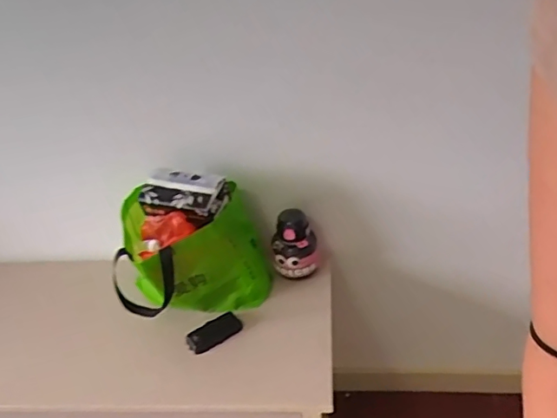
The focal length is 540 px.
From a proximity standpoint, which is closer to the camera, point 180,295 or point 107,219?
point 180,295

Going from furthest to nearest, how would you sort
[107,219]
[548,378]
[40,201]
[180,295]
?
[107,219], [40,201], [180,295], [548,378]

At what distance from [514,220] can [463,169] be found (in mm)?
184

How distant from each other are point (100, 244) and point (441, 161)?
0.96 m

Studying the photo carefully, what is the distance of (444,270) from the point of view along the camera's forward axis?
131.6 cm

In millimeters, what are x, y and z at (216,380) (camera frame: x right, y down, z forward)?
(-115, 317, 996)

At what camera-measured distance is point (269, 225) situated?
116.3 cm

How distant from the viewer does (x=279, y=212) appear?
1.17 metres

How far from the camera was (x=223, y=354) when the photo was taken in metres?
1.05

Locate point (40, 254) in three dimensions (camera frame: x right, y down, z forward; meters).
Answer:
(-0.673, 0.129, 1.521)

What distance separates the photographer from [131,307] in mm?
1070

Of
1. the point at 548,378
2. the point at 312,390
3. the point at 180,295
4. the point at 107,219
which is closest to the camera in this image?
the point at 548,378

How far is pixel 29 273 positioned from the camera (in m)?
1.29

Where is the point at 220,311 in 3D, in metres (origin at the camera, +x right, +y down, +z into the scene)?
(-0.121, 0.215, 1.127)

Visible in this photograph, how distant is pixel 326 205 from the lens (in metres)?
1.24

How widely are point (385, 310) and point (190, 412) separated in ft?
1.76

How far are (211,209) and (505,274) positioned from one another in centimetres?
78.7

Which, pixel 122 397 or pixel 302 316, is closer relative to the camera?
pixel 122 397

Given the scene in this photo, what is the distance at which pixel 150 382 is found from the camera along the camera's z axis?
39.44 inches

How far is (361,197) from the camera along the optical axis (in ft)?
4.25

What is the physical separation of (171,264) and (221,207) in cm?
14.8

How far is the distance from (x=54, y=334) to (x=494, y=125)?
1.09 metres

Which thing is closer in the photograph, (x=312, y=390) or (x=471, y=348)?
(x=312, y=390)
